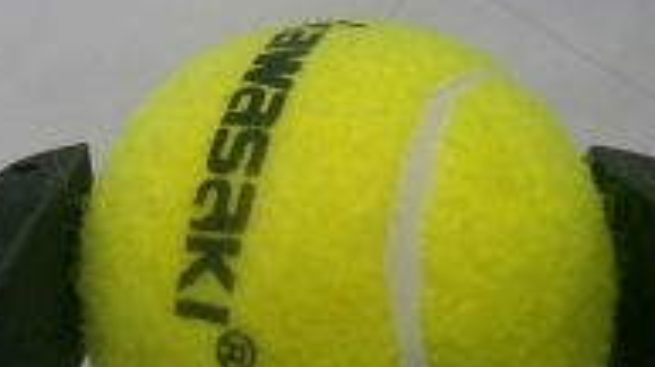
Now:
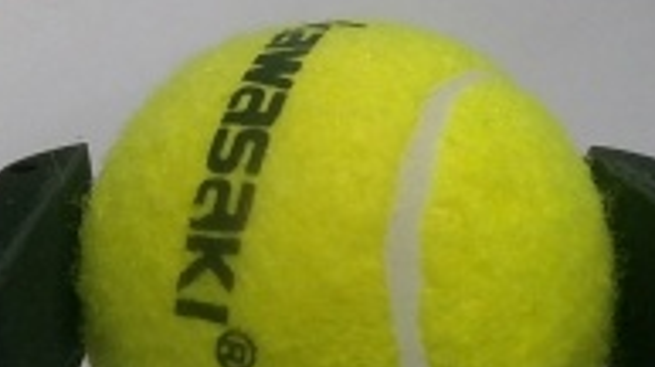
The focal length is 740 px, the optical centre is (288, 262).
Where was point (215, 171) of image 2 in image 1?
moved
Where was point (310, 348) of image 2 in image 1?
moved
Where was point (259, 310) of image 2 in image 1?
moved
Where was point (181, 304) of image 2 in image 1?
moved
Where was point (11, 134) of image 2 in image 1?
out of view
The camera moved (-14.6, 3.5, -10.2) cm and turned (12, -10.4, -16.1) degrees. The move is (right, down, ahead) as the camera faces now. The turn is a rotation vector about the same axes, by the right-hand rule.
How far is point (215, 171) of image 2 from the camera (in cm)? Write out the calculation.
Match in image 1: it moved, so can't triangulate
Estimated depth ≈ 8.2 cm
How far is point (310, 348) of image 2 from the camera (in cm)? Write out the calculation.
Match in image 1: it moved, so can't triangulate
Estimated depth ≈ 7.8 cm
